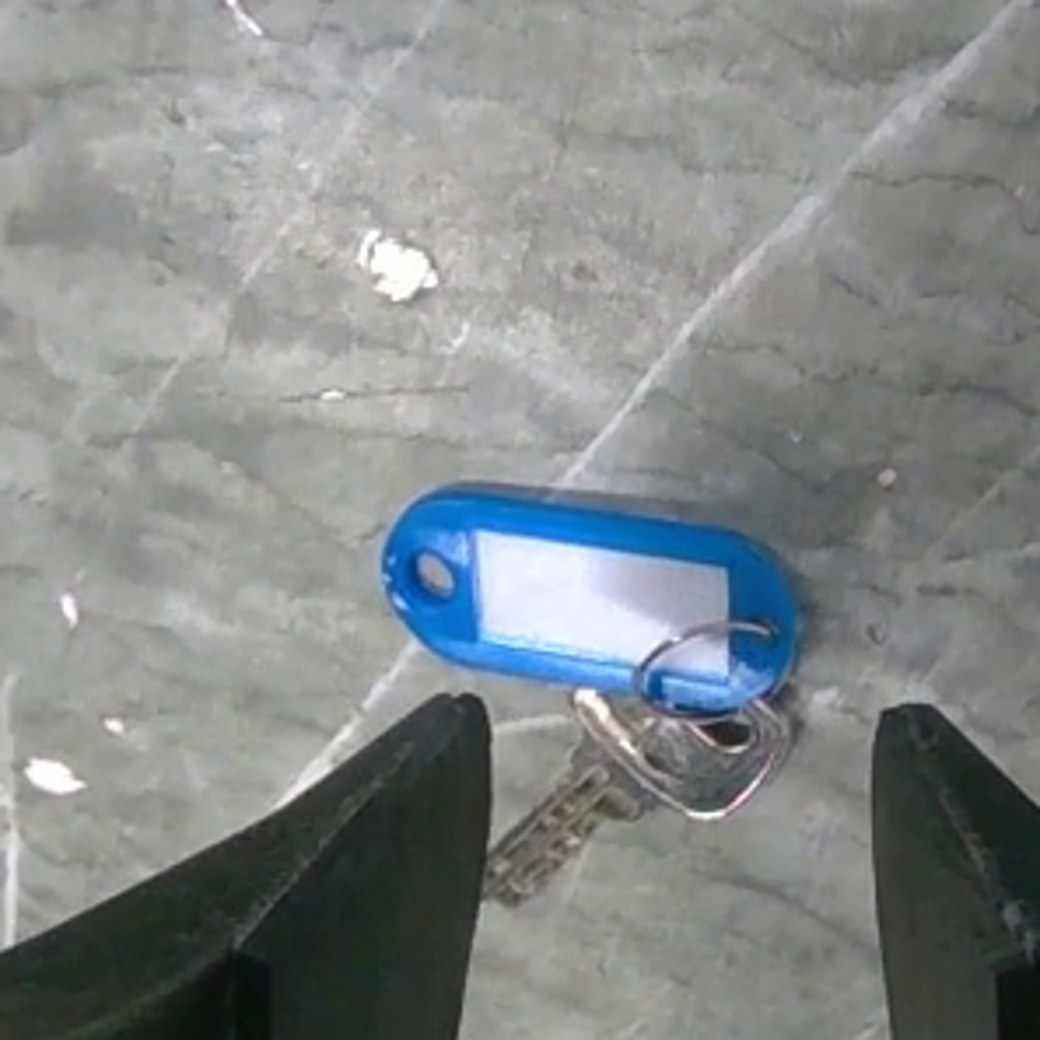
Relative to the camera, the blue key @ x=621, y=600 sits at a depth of 171 mm.
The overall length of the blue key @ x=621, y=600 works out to 48 mm.
